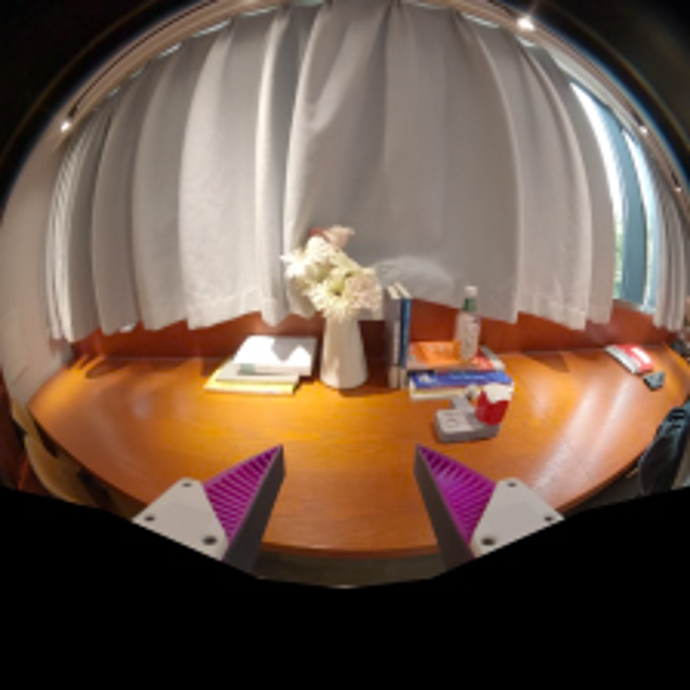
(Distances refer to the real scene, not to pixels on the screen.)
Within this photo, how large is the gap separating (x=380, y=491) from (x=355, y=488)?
0.04 m

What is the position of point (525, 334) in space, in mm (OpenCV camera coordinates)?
(622, -35, 783)

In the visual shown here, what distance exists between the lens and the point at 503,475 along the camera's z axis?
391mm

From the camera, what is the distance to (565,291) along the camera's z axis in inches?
23.57

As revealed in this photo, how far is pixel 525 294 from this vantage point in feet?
2.34

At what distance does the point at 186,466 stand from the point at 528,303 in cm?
103.5

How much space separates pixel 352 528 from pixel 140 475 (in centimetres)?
45.7

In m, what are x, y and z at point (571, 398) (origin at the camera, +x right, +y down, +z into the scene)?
(0.639, 0.155, 0.541)

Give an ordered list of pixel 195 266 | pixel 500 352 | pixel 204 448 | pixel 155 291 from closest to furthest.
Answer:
pixel 204 448, pixel 195 266, pixel 155 291, pixel 500 352

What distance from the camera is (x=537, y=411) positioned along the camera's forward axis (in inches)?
20.91

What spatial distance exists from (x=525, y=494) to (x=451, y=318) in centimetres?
75.8

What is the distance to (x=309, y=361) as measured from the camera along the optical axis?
2.346 ft

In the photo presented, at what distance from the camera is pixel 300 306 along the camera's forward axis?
0.65 m

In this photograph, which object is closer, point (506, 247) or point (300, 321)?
point (506, 247)

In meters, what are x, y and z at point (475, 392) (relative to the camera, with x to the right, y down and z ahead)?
(0.324, 0.120, 0.608)

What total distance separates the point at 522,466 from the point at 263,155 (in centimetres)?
86.6

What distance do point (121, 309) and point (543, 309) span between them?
4.718 feet

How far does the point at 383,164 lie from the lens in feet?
1.96

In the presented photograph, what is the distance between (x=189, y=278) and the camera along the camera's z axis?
0.62 meters

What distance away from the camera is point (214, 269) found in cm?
65.8

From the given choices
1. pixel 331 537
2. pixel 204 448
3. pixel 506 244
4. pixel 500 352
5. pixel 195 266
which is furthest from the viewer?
pixel 500 352

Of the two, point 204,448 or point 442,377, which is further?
point 442,377

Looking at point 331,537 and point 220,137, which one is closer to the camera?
point 331,537
